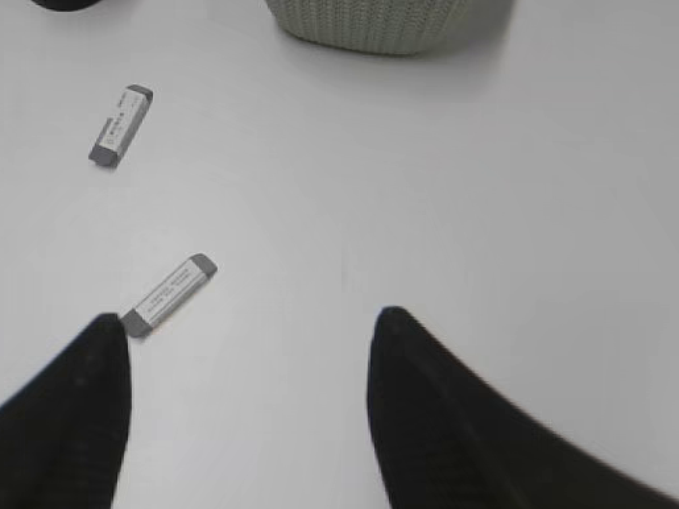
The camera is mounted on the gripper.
Prompt: Starting from the centre of the picture, which direction leads away from the eraser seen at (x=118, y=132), right or left? Return JSON.
Response: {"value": "right"}

Prompt: Which side edge, right or left, would the eraser leave the frame through if it took the shortest horizontal path out? Return JSON.
Response: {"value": "left"}

